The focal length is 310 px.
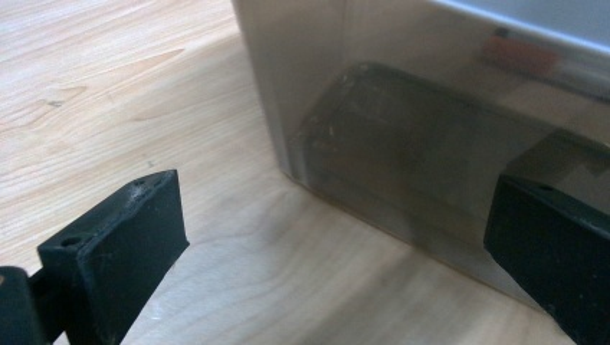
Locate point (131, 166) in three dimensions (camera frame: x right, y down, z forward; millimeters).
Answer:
(-100, -4, 180)

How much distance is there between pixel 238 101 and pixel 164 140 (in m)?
0.053

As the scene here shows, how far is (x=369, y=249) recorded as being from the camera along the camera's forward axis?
0.147 meters

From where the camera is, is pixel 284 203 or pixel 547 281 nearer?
pixel 547 281

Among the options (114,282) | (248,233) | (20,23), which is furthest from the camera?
(20,23)

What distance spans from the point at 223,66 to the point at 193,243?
136 mm

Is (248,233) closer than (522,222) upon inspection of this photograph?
No

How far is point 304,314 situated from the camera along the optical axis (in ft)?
0.437

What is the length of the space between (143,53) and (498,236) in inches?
10.09

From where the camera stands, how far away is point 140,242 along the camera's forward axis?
6.9 cm

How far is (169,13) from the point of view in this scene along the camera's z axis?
26.7 centimetres

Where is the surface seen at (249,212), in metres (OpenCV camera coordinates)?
(-0.029, 0.020, 0.163)

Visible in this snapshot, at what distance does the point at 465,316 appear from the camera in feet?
0.426

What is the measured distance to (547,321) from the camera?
0.424ft

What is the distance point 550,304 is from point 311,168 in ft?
0.376

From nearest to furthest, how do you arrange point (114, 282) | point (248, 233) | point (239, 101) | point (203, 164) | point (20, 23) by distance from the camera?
point (114, 282) → point (248, 233) → point (203, 164) → point (239, 101) → point (20, 23)

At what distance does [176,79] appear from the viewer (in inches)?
8.68

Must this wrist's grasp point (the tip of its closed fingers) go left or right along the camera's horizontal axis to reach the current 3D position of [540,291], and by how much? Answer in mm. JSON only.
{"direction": "right", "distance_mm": 47}

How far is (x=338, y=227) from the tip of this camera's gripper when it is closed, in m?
0.047

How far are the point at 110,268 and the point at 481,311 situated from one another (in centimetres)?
13.9

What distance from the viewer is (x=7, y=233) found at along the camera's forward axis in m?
0.156

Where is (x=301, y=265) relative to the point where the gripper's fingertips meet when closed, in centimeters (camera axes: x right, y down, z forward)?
(-1.1, 3.6, 3.3)

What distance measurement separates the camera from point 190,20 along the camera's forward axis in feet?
0.856

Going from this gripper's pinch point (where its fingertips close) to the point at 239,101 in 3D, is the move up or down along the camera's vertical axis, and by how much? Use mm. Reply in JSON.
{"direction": "up", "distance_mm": 55}

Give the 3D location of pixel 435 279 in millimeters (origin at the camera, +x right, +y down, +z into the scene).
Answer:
(58, 48, 138)

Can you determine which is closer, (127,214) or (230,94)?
(127,214)

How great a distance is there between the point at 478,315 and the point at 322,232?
0.075 meters
